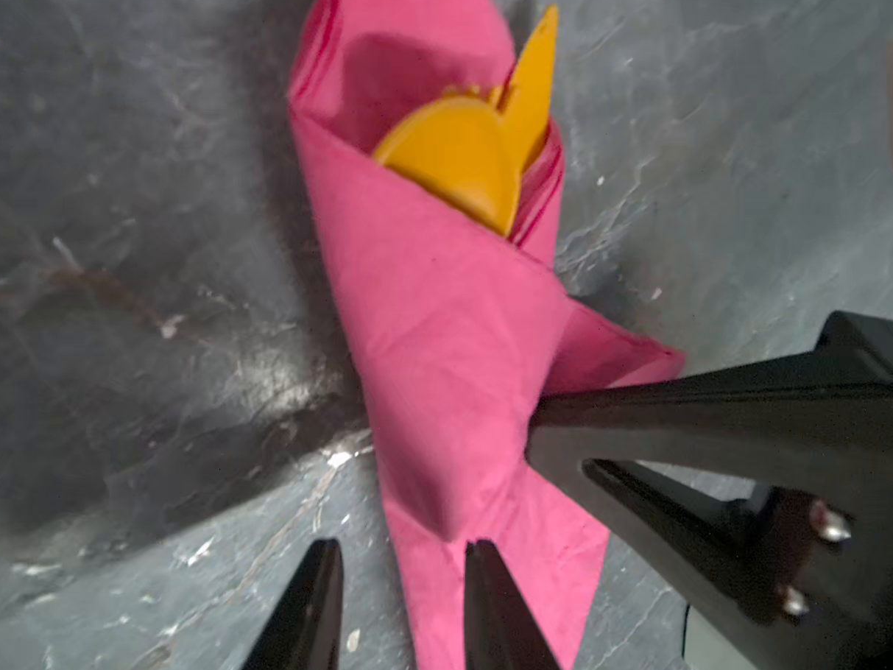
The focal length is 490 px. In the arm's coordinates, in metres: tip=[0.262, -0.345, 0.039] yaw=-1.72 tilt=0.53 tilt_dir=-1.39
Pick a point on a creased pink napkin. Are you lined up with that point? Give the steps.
Creased pink napkin: at (467, 329)
Going straight down, the gripper lands at: (339, 485)
Gap right in the picture ≈ 0.018 m
Gap up in the picture ≈ 0.041 m
Picture right, in the arm's axes = (cos(yaw), sin(yaw)) = (cos(-1.72), sin(-1.72)) = (-0.149, -0.989)
Picture up, in the arm's axes = (-sin(yaw), cos(yaw)) = (0.989, -0.149)
Move = gap right · picture right + gap up · picture up = 0.018 · (-0.149, -0.989) + 0.041 · (0.989, -0.149) = (0.038, -0.024) m
Target = tip + move = (0.262, -0.345) + (0.038, -0.024) = (0.300, -0.369) m
Distance to move = √(0.038² + (-0.024)²) = 0.045 m
Lined up (within 0.02 m)? 0.045 ≥ 0.02, so no
